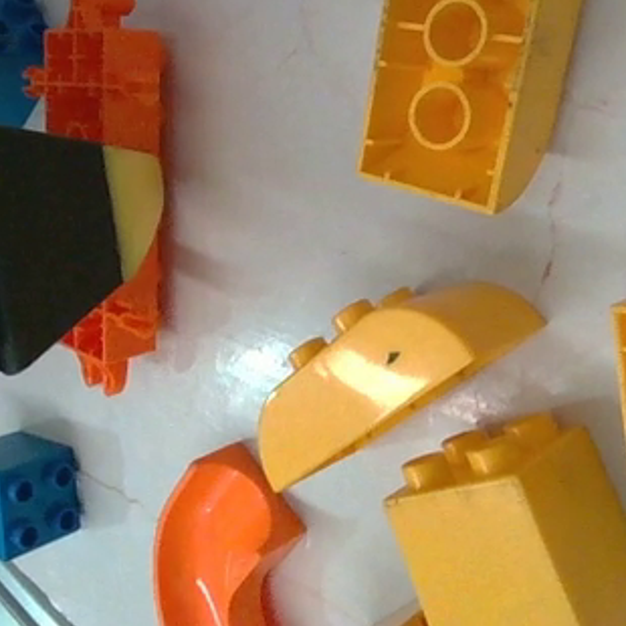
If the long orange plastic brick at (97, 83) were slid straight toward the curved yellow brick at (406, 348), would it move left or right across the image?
Right.
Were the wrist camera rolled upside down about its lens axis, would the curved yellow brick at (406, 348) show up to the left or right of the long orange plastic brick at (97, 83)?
Left.
